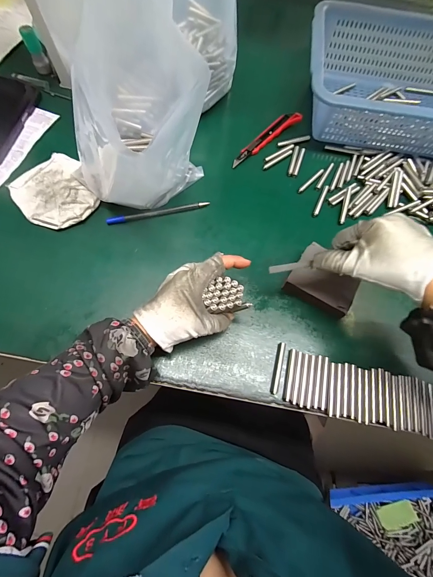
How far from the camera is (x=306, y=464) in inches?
19.34

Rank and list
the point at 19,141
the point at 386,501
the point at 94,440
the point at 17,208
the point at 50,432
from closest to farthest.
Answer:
the point at 50,432, the point at 17,208, the point at 19,141, the point at 94,440, the point at 386,501

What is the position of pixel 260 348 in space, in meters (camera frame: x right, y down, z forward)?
(0.052, 0.071, 0.343)

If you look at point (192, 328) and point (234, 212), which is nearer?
point (192, 328)

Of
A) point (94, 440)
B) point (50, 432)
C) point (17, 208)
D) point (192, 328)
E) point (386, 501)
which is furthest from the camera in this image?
point (386, 501)

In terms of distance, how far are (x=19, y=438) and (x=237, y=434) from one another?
1.296 feet

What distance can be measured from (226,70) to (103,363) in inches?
17.62

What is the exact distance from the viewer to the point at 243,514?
238mm

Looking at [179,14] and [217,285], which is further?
[179,14]

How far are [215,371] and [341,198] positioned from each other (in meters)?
0.310

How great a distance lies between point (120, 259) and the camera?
377 mm

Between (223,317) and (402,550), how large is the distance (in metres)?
0.998

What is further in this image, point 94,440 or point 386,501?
point 386,501

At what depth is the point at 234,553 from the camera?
190 millimetres

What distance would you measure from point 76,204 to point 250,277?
0.252 m

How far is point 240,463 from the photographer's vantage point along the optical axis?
14.66 inches

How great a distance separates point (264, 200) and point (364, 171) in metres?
0.171

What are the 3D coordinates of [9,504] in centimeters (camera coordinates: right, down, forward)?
(-15.4, 16.0, 21.3)

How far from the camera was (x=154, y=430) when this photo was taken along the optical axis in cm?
46.8

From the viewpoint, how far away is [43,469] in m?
0.244

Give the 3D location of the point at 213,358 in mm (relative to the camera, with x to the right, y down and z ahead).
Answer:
(-3, 82, 335)

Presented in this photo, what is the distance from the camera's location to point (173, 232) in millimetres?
399

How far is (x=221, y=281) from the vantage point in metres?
0.316
